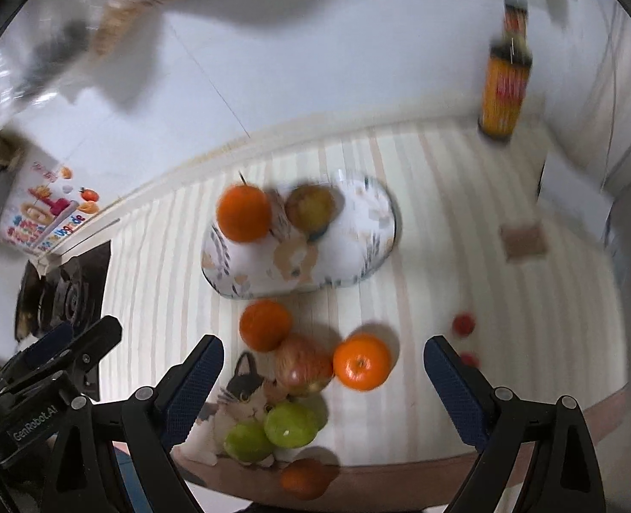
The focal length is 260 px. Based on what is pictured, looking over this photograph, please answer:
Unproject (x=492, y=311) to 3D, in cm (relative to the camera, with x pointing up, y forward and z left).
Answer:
(-6.2, 25.4, -20.6)

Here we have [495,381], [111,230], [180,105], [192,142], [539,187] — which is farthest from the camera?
[111,230]

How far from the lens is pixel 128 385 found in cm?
36.2

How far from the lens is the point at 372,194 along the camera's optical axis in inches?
12.89

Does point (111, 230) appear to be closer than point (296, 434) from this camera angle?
No

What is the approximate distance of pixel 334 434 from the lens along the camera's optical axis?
25.6 cm

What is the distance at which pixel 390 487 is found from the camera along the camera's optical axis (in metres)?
0.211

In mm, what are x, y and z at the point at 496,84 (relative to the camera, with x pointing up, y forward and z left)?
(231, 231, -237)

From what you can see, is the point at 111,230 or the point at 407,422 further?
the point at 111,230

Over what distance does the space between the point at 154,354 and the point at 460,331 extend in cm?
45.6

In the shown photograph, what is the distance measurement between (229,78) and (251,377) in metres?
0.403

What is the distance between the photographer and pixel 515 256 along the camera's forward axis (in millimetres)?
264

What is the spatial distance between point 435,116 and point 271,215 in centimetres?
30.5

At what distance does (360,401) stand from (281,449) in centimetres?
12.0

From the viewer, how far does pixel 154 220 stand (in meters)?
0.479

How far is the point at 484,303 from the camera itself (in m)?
0.260

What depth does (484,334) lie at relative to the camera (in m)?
0.248

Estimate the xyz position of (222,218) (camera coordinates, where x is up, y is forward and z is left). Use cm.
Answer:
(4.8, 32.2, 11.9)

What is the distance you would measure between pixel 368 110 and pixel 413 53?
0.121 meters

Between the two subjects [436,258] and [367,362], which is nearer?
[367,362]

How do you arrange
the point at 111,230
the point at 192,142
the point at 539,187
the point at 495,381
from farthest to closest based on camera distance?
the point at 111,230 > the point at 192,142 > the point at 539,187 > the point at 495,381

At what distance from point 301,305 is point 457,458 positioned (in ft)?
0.899

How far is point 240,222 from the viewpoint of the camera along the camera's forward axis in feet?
1.037
